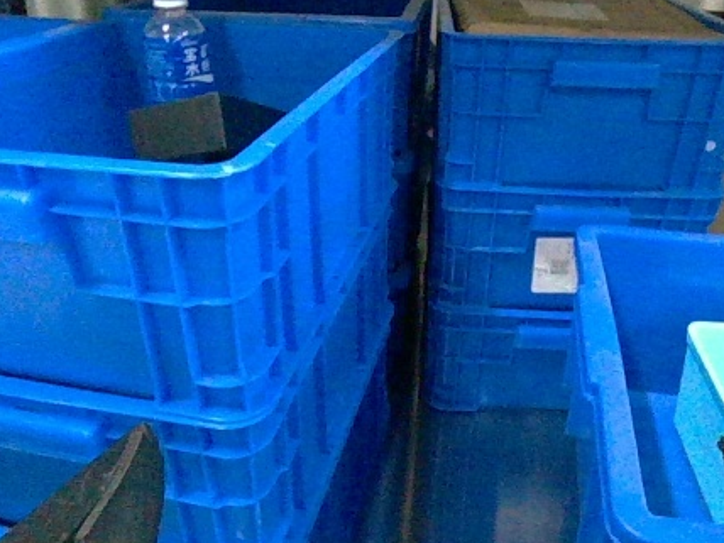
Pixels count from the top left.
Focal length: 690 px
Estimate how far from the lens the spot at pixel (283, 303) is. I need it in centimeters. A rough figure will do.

Looks like 44 centimeters.

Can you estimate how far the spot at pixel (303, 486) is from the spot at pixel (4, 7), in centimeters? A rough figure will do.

Straight line: 85 centimeters.

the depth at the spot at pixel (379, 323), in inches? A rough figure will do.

Close to 30 inches.

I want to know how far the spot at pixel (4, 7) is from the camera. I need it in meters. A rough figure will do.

The depth is 1.00 meters.

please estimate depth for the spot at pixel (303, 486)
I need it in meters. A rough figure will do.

Close to 0.53 meters.

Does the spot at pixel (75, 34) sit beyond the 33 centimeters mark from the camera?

Yes.

